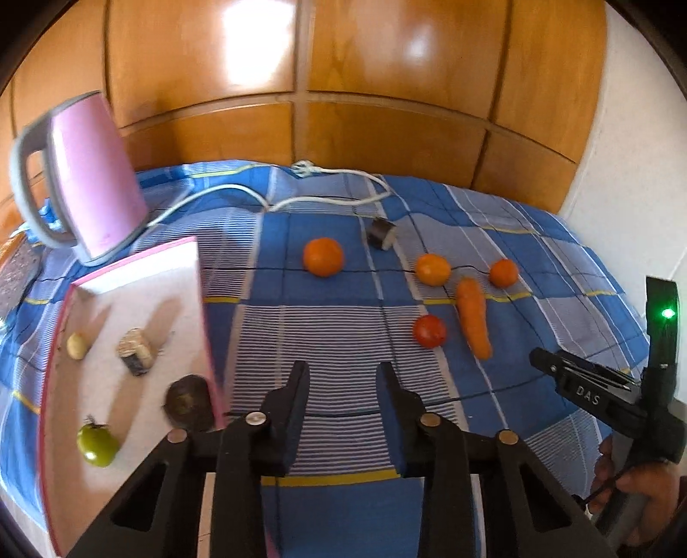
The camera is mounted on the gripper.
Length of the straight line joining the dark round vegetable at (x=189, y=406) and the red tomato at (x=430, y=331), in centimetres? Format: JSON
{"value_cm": 19}
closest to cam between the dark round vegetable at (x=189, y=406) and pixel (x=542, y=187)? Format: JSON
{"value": "dark round vegetable at (x=189, y=406)"}
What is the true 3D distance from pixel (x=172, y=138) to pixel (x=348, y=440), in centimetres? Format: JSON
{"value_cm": 54}
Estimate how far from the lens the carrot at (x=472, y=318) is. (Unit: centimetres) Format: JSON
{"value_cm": 23}
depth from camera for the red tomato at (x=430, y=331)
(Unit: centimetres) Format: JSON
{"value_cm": 21}
